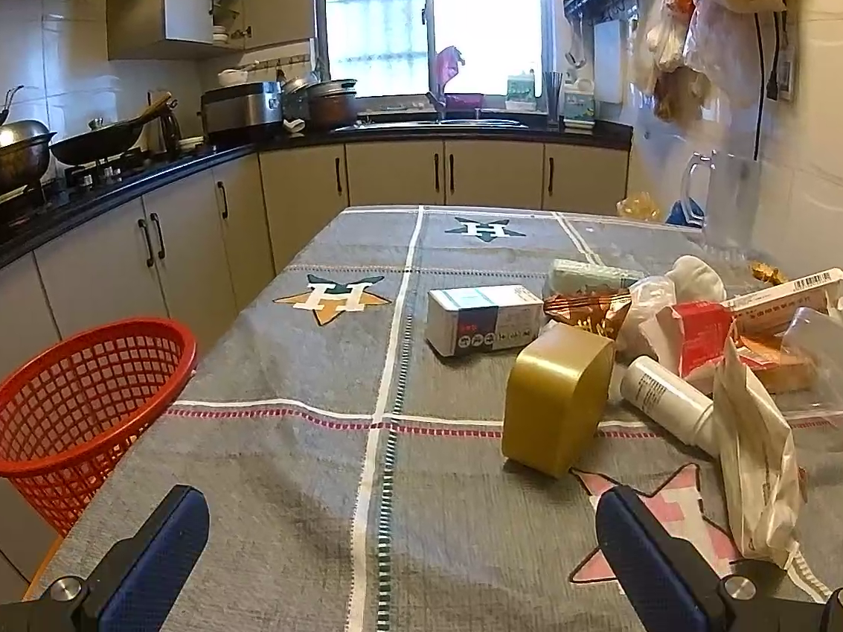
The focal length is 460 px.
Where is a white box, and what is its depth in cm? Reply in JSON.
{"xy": [466, 319], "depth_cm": 29.5}
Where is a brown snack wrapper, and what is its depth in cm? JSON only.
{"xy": [594, 313], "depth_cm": 23.6}
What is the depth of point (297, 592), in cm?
16.2
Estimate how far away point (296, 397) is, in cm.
27.3
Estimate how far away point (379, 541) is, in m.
0.18
